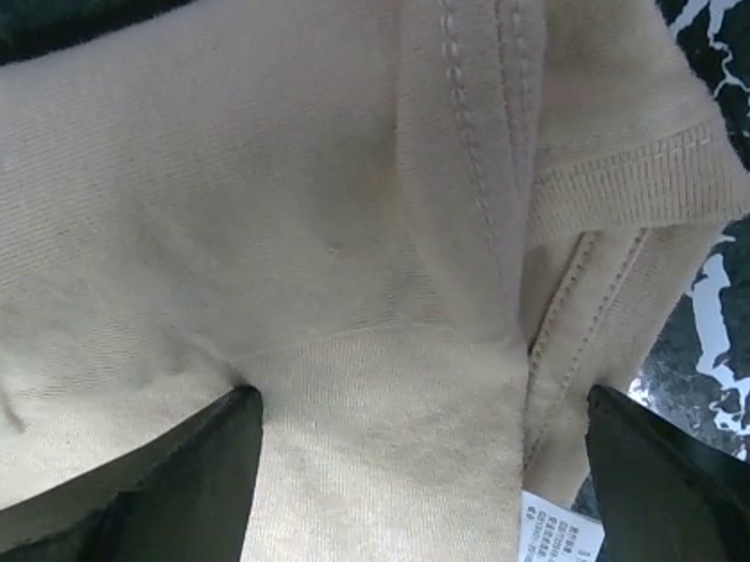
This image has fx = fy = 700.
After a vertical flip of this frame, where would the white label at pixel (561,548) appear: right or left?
right
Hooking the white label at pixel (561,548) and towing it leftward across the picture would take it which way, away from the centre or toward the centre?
toward the centre
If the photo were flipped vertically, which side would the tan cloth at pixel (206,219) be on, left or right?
left
